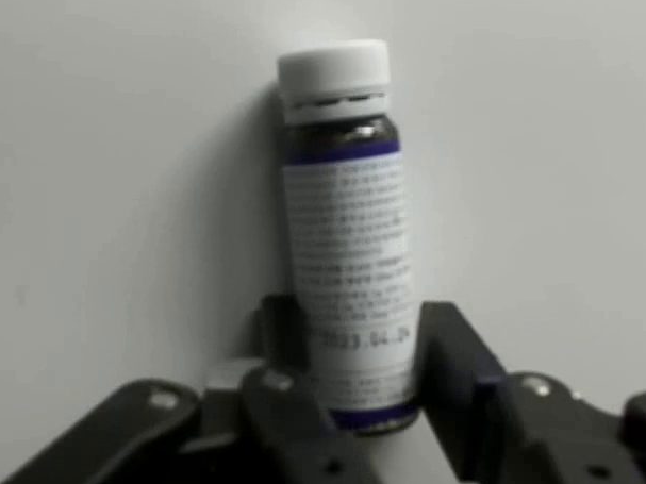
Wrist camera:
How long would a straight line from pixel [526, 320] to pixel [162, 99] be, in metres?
0.096 m
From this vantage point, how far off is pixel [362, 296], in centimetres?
15.1 cm
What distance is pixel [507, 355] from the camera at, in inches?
7.3 in
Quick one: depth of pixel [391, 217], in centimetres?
15.2 cm
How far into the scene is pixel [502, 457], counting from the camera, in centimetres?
12.6 cm
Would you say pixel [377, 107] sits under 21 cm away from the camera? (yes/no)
yes
